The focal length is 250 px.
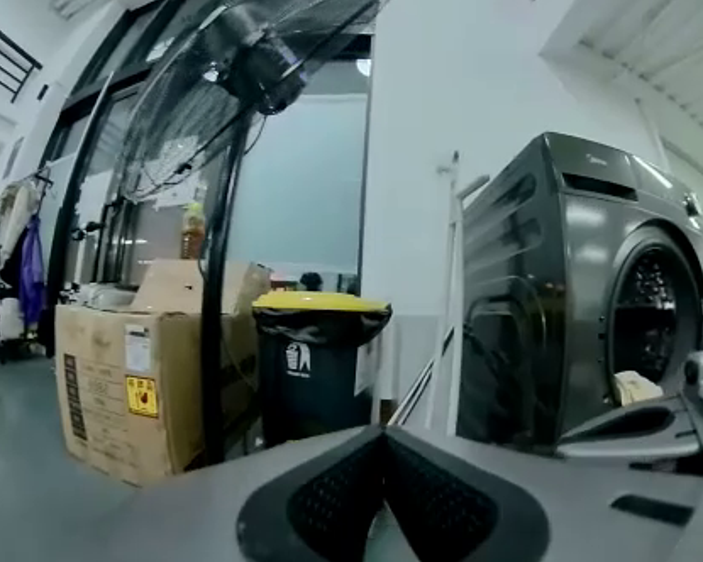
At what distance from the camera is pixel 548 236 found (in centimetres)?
36.6

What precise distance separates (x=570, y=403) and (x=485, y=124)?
142.6cm

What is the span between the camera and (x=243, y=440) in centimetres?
83.3

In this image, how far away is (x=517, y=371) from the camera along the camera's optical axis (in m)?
0.440

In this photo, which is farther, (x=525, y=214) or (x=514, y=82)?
(x=514, y=82)

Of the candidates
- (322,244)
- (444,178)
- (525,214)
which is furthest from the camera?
(322,244)

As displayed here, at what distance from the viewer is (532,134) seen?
3.832ft

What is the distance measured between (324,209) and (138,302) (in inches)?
41.71

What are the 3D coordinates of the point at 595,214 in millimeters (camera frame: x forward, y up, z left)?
(319, 121, -403)

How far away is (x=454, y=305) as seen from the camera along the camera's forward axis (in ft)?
1.911

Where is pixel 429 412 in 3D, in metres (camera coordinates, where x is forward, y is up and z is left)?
(0.585, -0.335, -0.196)

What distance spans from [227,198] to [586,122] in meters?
2.135

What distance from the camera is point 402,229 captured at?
3.663ft

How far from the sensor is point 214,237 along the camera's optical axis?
426 mm

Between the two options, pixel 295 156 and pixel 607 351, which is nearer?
pixel 607 351

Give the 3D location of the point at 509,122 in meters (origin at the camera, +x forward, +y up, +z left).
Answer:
(1.180, 0.914, -0.864)

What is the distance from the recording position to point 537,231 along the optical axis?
1.291 feet

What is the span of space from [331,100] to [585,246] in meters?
1.846

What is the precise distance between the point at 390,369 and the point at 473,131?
127.5 cm

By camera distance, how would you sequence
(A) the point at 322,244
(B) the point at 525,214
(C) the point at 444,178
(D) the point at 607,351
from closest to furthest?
(D) the point at 607,351 → (B) the point at 525,214 → (C) the point at 444,178 → (A) the point at 322,244

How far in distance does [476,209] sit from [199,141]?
73.98 inches

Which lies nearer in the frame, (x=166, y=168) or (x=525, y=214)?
(x=525, y=214)

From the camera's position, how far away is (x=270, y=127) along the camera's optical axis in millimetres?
1605
